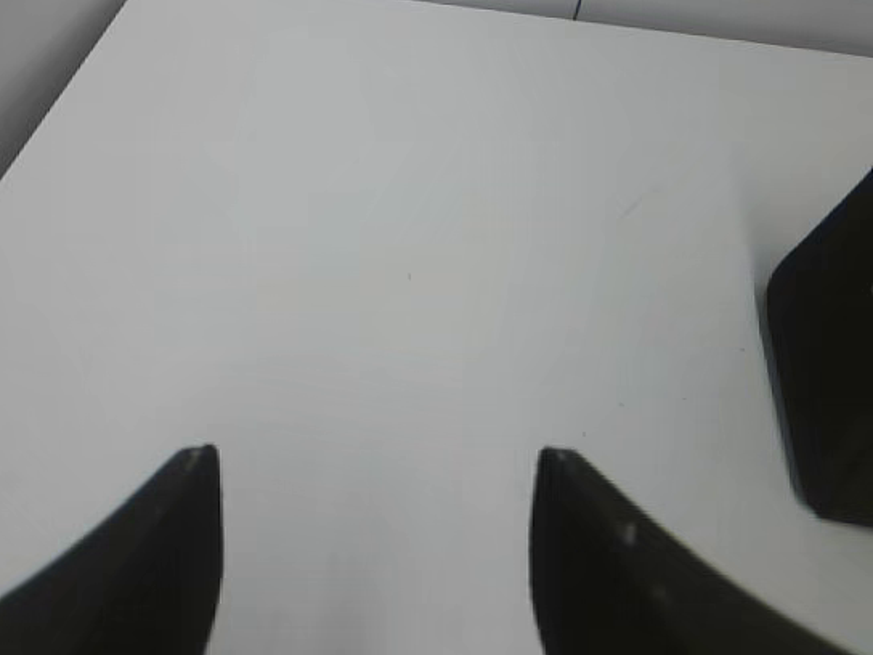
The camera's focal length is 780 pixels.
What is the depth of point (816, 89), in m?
0.563
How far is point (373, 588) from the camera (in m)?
0.302
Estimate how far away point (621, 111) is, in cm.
52.7
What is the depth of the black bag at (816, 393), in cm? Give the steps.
Real span ≈ 13.4 cm
Opposite edges: (816, 227), (816, 514)
Span in the image = 514 - 227 = 287 px
Depth = focal length * real span / span in the image = 780 * 13.4 / 287 = 36.4 cm
